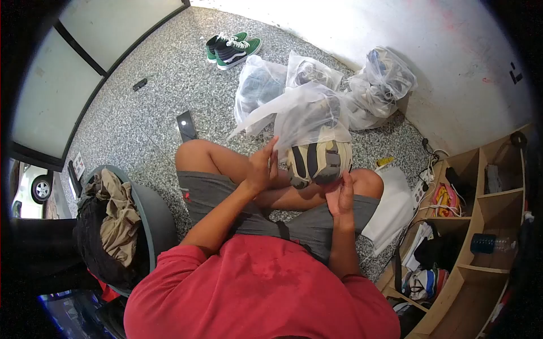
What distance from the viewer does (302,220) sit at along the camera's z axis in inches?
22.24

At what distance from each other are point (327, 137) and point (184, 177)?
0.422 m

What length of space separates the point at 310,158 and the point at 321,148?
36 millimetres

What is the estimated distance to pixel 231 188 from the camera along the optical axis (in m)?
0.514

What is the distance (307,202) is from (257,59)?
685 mm

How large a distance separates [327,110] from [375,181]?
0.294m

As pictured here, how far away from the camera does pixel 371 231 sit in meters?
0.630

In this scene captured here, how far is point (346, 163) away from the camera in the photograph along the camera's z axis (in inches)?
14.49

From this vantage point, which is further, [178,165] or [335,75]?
[335,75]

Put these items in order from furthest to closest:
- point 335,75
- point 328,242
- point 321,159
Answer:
1. point 335,75
2. point 328,242
3. point 321,159

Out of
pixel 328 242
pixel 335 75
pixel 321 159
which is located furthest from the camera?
pixel 335 75

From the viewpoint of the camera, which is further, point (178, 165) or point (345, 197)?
point (178, 165)

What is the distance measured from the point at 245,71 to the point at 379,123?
69.9 cm

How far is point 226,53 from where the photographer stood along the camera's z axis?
671mm

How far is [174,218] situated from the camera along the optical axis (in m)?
0.657

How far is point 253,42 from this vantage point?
29.24 inches

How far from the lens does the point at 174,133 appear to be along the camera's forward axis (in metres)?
0.700

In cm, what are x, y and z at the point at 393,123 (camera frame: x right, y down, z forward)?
(67.1, -26.7, 78.2)

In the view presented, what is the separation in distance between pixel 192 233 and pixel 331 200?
37.1cm

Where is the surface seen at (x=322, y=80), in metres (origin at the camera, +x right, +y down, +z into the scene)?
(0.200, -0.382, 0.643)

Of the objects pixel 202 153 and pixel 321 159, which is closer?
pixel 321 159

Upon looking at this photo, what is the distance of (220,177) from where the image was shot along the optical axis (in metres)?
0.505

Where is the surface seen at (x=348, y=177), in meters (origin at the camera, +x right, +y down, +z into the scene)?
(0.168, 0.014, 0.370)
